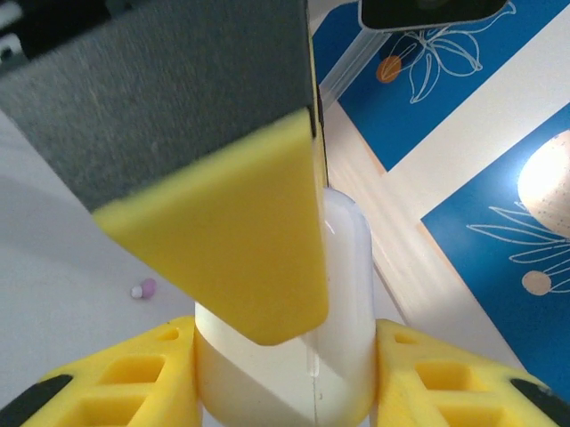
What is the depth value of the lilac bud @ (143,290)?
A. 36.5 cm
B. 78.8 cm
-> A
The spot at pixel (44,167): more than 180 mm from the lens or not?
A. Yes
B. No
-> A
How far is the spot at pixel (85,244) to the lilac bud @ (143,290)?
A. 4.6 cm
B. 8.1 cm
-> B
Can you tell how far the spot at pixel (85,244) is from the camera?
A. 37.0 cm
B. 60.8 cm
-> A
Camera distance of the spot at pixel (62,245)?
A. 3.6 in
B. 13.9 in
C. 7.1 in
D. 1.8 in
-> B
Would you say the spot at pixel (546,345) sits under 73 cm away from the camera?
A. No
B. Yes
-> B
